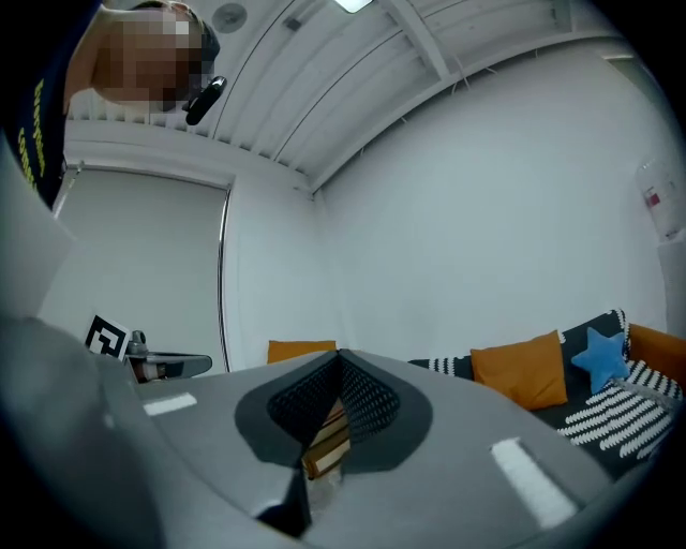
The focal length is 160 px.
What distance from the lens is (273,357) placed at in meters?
1.058

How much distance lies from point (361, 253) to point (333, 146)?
51.46 inches

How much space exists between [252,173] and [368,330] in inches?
79.90

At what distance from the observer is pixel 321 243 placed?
1901 mm

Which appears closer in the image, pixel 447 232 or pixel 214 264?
pixel 447 232

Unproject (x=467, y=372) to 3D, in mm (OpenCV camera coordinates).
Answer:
(794, 636, 783)

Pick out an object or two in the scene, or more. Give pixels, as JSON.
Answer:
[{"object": "orange cushion", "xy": [522, 369]}]

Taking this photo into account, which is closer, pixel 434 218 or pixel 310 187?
pixel 434 218

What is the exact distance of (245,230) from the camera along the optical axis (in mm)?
1286

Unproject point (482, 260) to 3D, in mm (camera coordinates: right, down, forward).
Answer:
(909, -83, 861)

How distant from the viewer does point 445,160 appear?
3.335ft

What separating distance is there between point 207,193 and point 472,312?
8.144 feet

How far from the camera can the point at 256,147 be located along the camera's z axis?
4.600 feet

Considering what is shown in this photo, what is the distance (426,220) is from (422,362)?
107.7 cm

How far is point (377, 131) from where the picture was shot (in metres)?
1.315

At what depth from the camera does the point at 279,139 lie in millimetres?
1397

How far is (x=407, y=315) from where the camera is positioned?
3.958ft

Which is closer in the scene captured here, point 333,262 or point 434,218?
point 434,218
